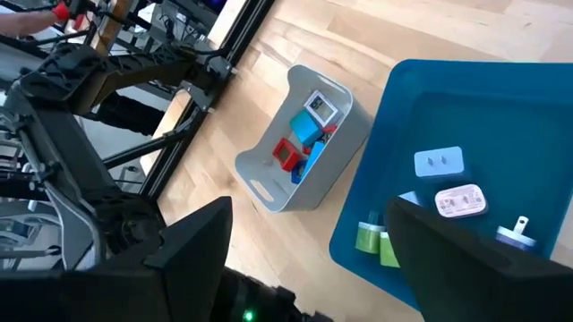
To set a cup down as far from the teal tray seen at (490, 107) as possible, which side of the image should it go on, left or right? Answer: left
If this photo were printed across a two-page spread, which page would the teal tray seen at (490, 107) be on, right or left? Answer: right
